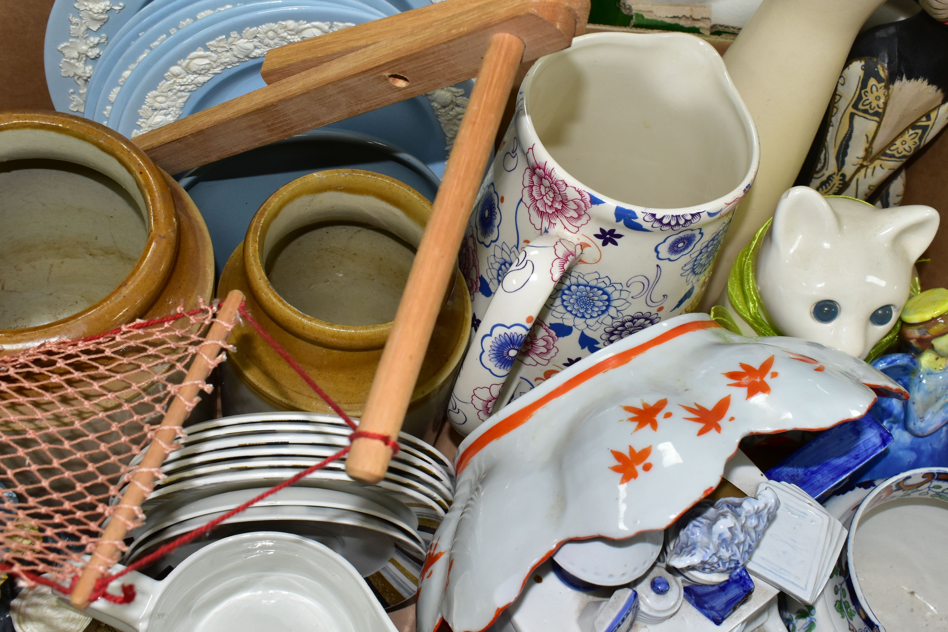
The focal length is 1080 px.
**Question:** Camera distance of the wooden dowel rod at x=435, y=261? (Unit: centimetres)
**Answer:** 46.4 centimetres

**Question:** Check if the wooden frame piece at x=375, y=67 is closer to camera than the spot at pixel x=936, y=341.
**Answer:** yes

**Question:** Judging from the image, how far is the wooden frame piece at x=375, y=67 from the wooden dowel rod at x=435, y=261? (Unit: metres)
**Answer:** 0.135 metres

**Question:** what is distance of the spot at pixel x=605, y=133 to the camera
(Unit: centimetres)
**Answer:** 70.3 centimetres

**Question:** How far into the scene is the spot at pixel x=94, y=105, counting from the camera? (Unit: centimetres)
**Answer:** 67.7 centimetres

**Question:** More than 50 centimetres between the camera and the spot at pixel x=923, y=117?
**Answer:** yes

